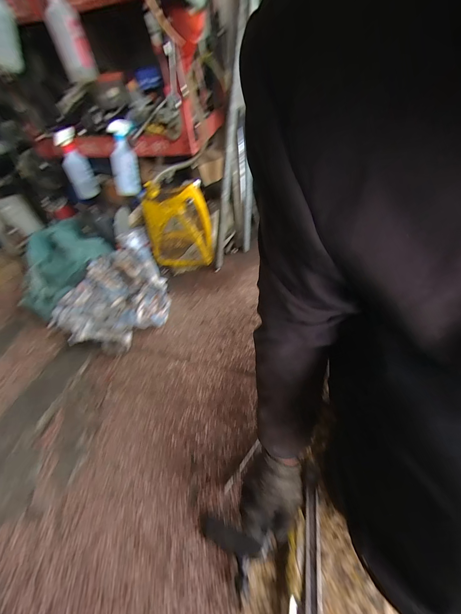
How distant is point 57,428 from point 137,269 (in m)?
0.502

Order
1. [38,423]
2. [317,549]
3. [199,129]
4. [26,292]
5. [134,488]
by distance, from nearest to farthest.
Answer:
[317,549] < [134,488] < [38,423] < [199,129] < [26,292]

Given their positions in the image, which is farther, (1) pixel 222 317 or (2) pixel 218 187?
(2) pixel 218 187

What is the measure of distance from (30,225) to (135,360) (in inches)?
36.50

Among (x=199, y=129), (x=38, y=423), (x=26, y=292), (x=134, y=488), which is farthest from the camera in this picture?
(x=26, y=292)

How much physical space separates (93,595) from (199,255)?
865mm

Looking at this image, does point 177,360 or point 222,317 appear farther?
point 222,317

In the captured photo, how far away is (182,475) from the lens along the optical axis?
19.21 inches

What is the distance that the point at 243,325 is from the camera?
0.752 metres

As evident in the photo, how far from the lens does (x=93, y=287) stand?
0.796 metres

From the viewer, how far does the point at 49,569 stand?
41.3 cm

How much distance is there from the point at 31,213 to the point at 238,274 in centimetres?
102.4

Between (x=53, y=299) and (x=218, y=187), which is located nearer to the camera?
(x=53, y=299)

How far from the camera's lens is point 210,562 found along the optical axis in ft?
1.297

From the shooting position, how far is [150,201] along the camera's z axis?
82.6cm

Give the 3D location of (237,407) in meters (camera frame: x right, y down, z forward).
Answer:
(0.016, 0.238, 0.575)

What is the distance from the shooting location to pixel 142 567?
40.3 centimetres

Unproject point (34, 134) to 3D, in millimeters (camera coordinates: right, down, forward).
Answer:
(-742, -652, 923)

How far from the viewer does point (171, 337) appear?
2.442 feet

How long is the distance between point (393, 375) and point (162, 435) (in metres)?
0.494

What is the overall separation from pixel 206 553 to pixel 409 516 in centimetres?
39.7

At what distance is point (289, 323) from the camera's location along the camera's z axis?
28.1 cm

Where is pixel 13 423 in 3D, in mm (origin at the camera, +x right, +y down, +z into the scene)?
(-536, 286, 603)
